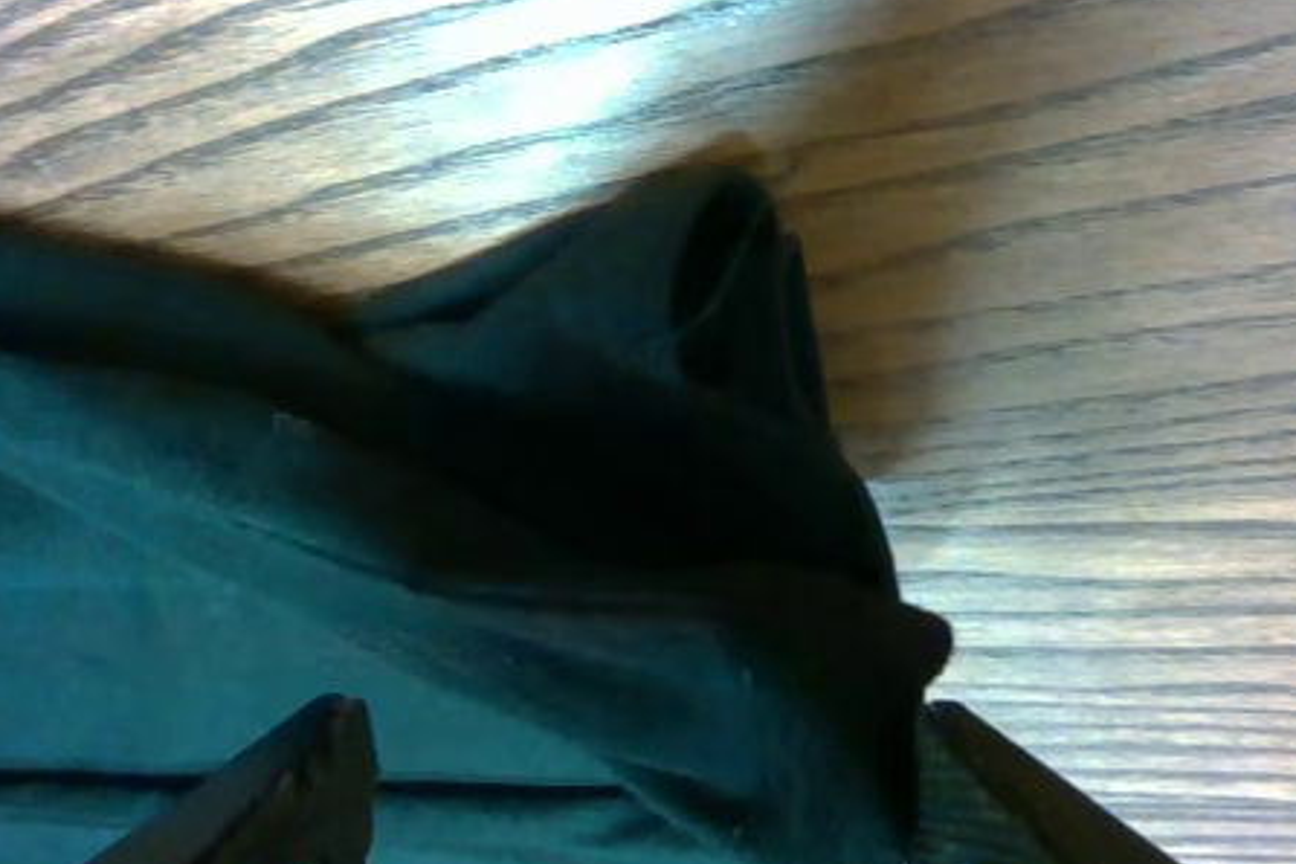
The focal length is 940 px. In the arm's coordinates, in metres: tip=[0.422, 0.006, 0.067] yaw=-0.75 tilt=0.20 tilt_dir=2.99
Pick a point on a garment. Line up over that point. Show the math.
Garment: pixel (129, 500)
Spot straight below the gripper: (694, 449)
Gap right in the image ≈ -0.104 m
Gap up in the image ≈ -0.026 m
Image right, in the arm's axes = (cos(yaw), sin(yaw)) = (cos(-0.75), sin(-0.75)) = (0.732, -0.682)
Image up, in the arm's axes = (-sin(yaw), cos(yaw)) = (0.682, 0.732)
Move = gap right × image right + gap up × image up = -0.104 × (0.732, -0.682) + (-0.026) × (0.682, 0.732) = (-0.094, 0.052) m
Target = tip + move = (0.422, 0.006) + (-0.094, 0.052) = (0.328, 0.058) m
Length of the move = √((-0.094)² + 0.052²) = 0.107 m
Lined up before the move (within 0.02 m)? 0.107 ≥ 0.02, so no
